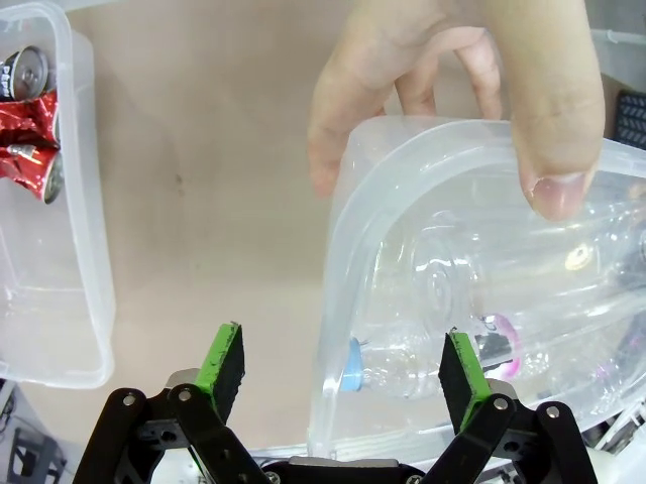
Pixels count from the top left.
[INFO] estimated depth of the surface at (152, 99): 10.9 inches.
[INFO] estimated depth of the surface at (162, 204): 12.7 inches.
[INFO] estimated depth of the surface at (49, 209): 11.7 inches.
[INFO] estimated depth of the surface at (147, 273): 13.8 inches.
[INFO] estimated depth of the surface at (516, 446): 3.4 inches.
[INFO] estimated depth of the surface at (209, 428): 3.2 inches.
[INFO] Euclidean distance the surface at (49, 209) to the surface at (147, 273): 5.0 inches.
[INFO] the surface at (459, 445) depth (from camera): 3.0 inches.
